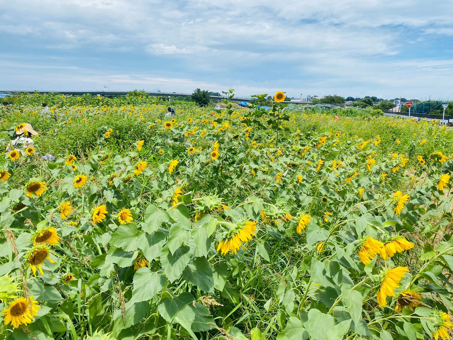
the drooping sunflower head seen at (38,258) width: 0.15m
